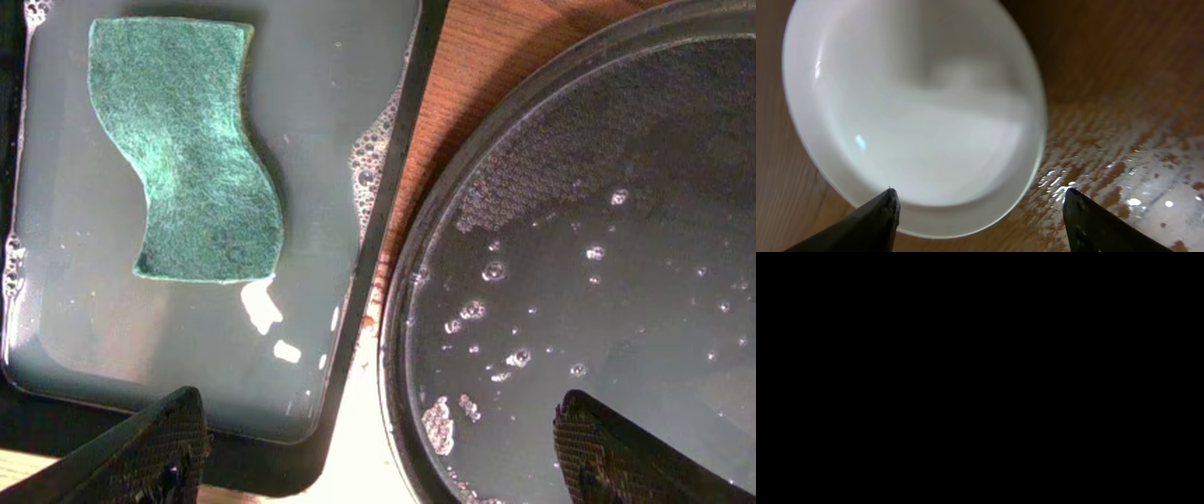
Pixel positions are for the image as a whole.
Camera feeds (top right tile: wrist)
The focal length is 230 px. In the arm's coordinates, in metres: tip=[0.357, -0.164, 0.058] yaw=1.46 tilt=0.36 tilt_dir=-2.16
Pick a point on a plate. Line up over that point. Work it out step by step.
Plate: pixel (913, 115)
Where the gripper would land: (1008, 153)
Gap right in the picture ≈ -0.074 m
Gap up in the picture ≈ 0.021 m
Picture right, in the arm's axes = (cos(yaw), sin(yaw)) = (cos(1.46), sin(1.46)) = (0.111, 0.994)
Picture up, in the arm's axes = (-sin(yaw), cos(yaw)) = (-0.994, 0.111)
Move = gap right × picture right + gap up × picture up = -0.074 × (0.111, 0.994) + 0.021 × (-0.994, 0.111) = (-0.029, -0.071) m
Goal = tip + move = (0.357, -0.164) + (-0.029, -0.071) = (0.328, -0.235) m
Length of the move = √((-0.029)² + (-0.071)²) = 0.077 m
Lined up before the move (within 0.02 m)? 0.077 ≥ 0.02, so no
